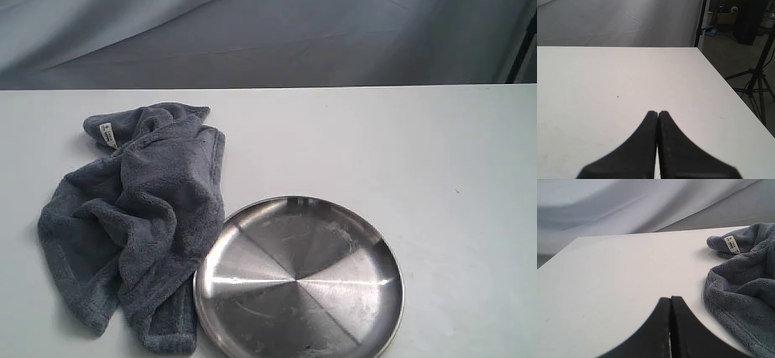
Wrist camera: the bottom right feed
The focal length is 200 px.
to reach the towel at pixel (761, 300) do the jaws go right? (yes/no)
yes

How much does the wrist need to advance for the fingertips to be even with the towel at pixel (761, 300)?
Something like 18.9 centimeters.

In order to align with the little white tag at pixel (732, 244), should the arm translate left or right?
I'd say right.

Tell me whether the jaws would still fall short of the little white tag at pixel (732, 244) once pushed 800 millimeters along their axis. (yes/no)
no

